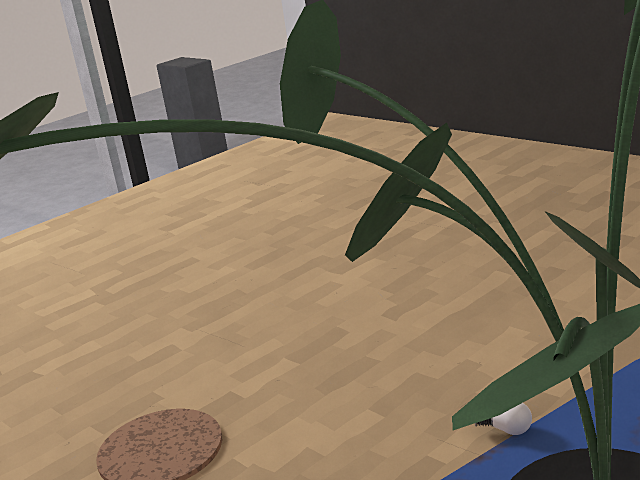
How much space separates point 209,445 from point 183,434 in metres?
0.027

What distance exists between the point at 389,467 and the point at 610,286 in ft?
0.886

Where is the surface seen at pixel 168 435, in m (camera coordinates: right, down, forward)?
(-0.108, 0.139, 0.642)

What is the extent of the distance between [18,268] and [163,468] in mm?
458

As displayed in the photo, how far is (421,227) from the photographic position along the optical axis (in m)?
0.933

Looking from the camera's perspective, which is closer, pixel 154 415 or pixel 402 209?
pixel 402 209

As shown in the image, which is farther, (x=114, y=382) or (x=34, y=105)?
(x=114, y=382)

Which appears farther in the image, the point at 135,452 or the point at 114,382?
the point at 114,382

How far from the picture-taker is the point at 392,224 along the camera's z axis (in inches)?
16.25

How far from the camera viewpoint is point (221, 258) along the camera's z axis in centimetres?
93.2

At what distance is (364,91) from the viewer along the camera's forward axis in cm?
44.9

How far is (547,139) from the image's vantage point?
111.9cm

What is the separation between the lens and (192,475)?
0.602m

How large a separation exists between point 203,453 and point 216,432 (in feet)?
0.079

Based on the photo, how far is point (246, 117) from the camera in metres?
4.531

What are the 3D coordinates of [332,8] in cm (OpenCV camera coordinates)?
(1.8, -33.6, 131.1)

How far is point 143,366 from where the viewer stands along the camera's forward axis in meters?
0.747
